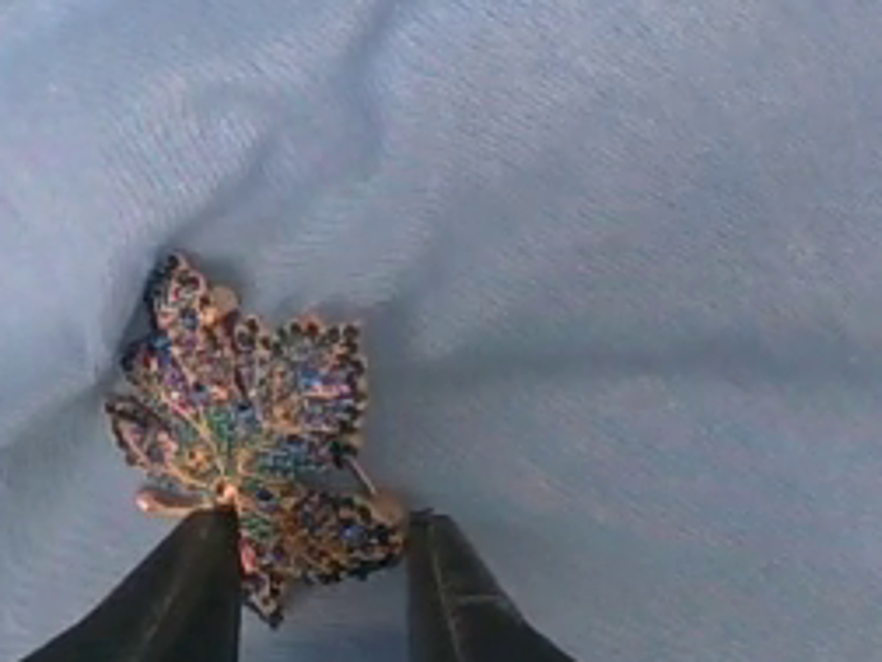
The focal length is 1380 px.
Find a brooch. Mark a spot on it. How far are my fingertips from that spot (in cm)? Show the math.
Where the fingertips would meet: pixel (317, 547), depth ~ 14.9 cm
Brooch: pixel (239, 411), depth ~ 14.8 cm
Forward = object depth - fingertip depth = 14.8 - 14.9 = -0.1 cm
Right of the fingertips ~ -0.8 cm
Down from the fingertips ~ -1.5 cm
Straight-line distance = sqrt(forward**2 + right**2 + down**2) = sqrt((-0.1)**2 + (-0.8)**2 + (-1.5)**2) = 1.7 cm
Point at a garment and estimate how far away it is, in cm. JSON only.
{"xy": [838, 8], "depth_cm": 12.7}
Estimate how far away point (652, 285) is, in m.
0.138
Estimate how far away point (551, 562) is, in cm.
14.7
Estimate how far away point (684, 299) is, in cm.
13.7
